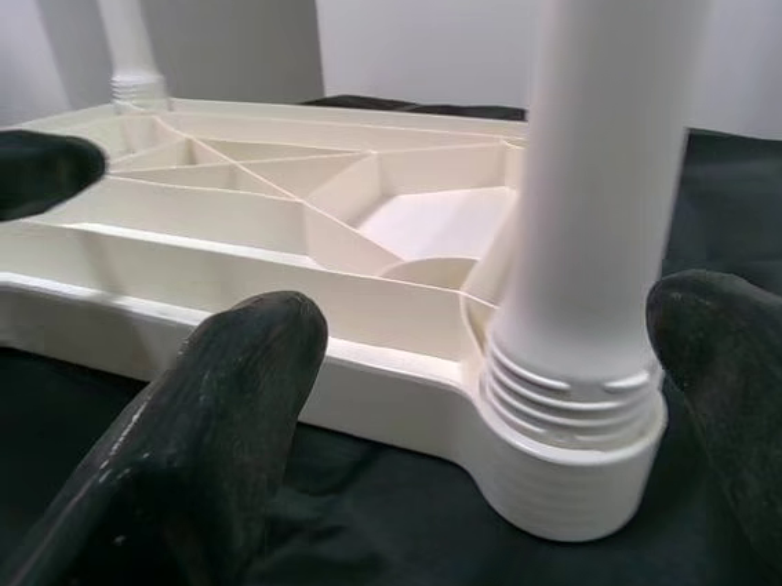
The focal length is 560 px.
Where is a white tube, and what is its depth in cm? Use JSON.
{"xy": [571, 377], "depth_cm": 14.6}
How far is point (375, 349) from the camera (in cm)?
19.1
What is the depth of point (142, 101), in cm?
51.6
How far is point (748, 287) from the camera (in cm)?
8.2
